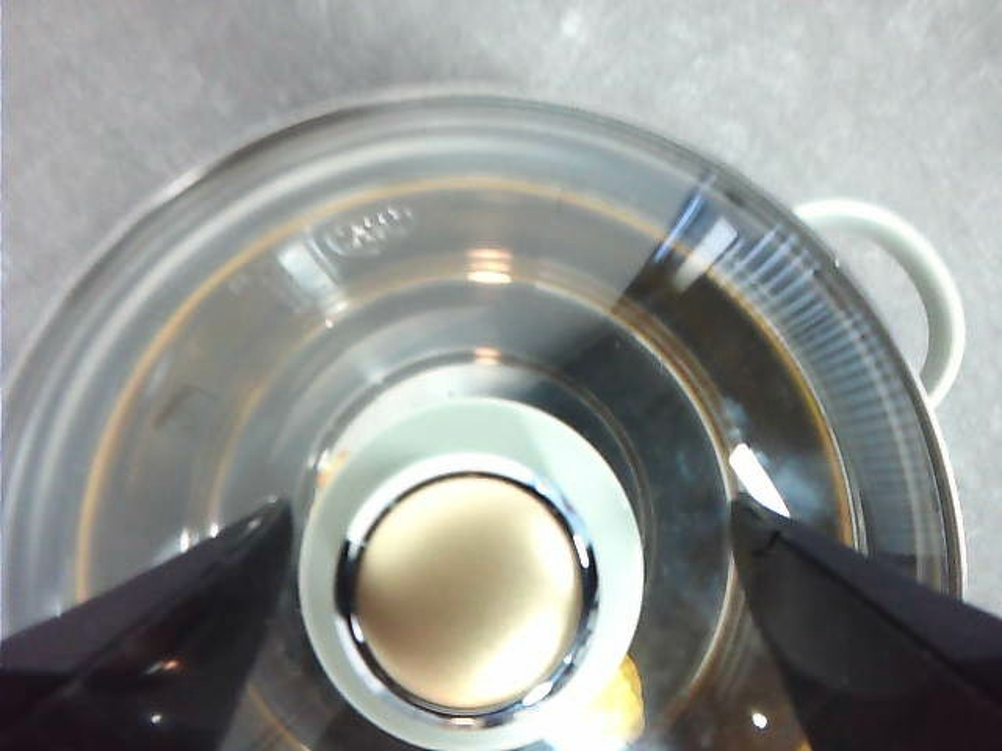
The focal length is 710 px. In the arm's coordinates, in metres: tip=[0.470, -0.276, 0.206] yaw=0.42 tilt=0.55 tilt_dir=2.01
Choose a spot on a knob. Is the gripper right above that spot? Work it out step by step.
Knob: at (465, 587)
Going straight down, the gripper lands at: (512, 520)
Error right in the picture ~ -0.008 m
Error up in the picture ~ -0.012 m
Picture right, in the arm's axes = (cos(yaw), sin(yaw)) = (cos(0.42), sin(0.42)) = (0.913, 0.408)
Picture up, in the arm's axes = (-sin(yaw), cos(yaw)) = (-0.408, 0.913)
Move = error right * picture right + error up * picture up = -0.008 * (0.913, 0.408) + (-0.012) * (-0.408, 0.913) = (-0.002, -0.014) m
New position = tip + move = (0.470, -0.276) + (-0.002, -0.014) = (0.468, -0.290) m
Length of the move = sqrt((-0.002)**2 + (-0.014)**2) = 0.014 m
Lined up (within 0.02 m)? 0.014 < 0.02, so yes
